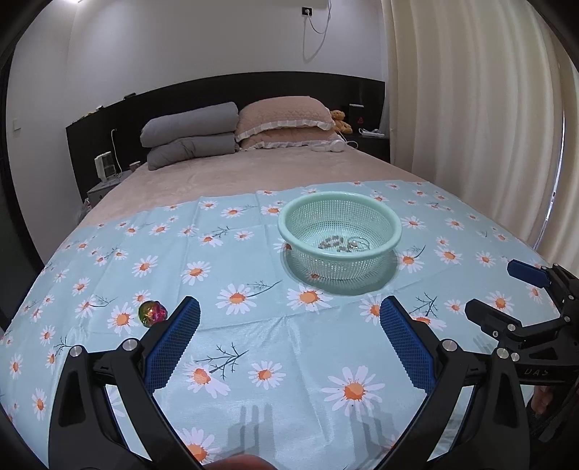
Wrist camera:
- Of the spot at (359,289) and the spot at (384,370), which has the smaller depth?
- The closer one is the spot at (384,370).
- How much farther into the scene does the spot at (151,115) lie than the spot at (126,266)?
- Estimated 95.7 cm.
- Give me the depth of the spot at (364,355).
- Close to 23.0 cm.
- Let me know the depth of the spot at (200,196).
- The spot at (200,196) sits about 67.3 cm away.
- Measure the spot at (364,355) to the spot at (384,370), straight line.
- The distance is about 3.3 cm.
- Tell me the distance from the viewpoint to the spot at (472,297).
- Close to 27.3 cm.
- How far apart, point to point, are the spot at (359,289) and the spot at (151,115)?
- Close to 186.6 cm.
